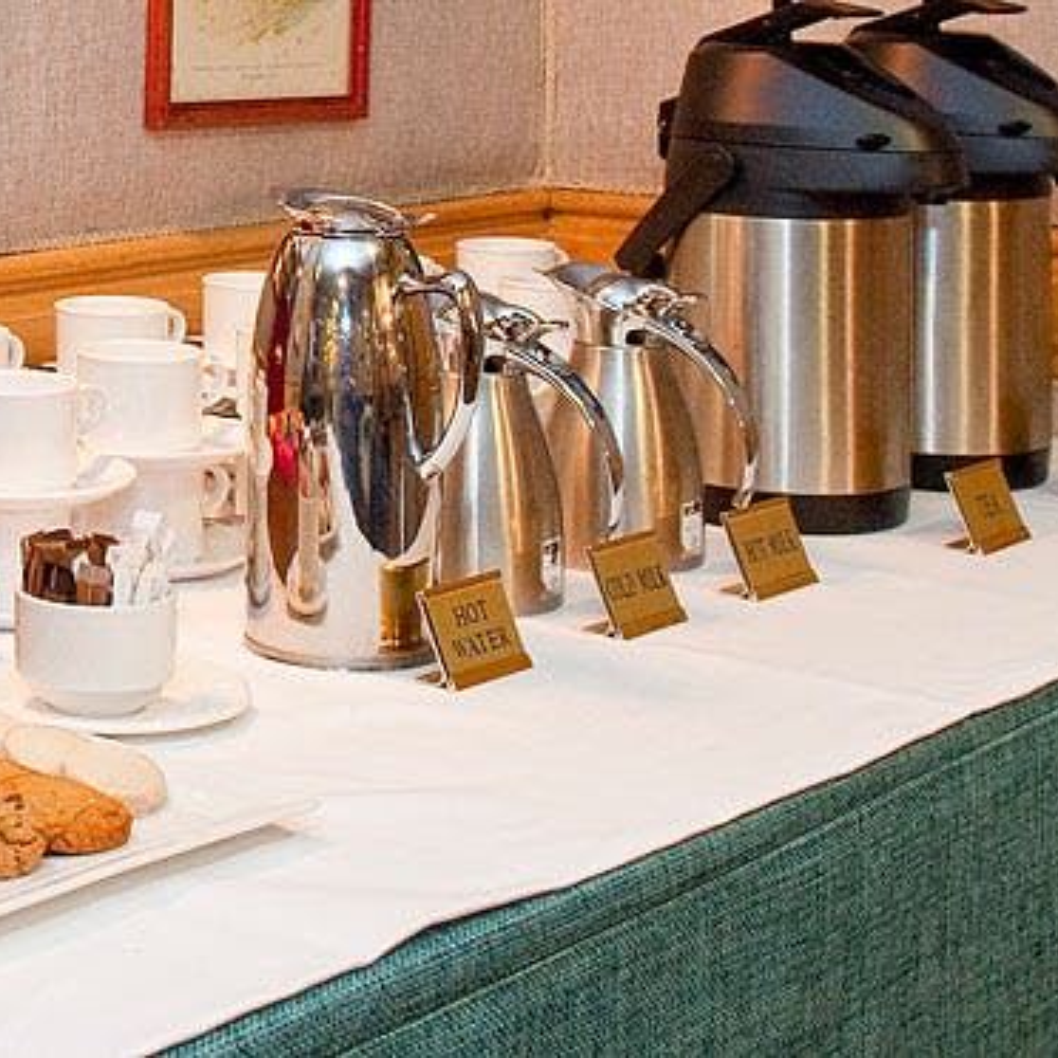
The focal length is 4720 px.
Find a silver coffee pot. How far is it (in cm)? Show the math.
Location: (351, 430)
Edges: (334, 664), (368, 203)
Size in the image = sqrt((368 - 334)^2 + (664 - 203)^2) = 462 px
Physical size: about 22.9 cm
Distance = focal length * physical size / size in the image = 4720 * 22.9 / 462 = 234.0 cm
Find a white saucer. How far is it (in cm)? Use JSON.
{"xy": [157, 718], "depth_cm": 224.8}
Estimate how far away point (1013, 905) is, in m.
2.299
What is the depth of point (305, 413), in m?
2.336
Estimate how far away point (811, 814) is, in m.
2.167
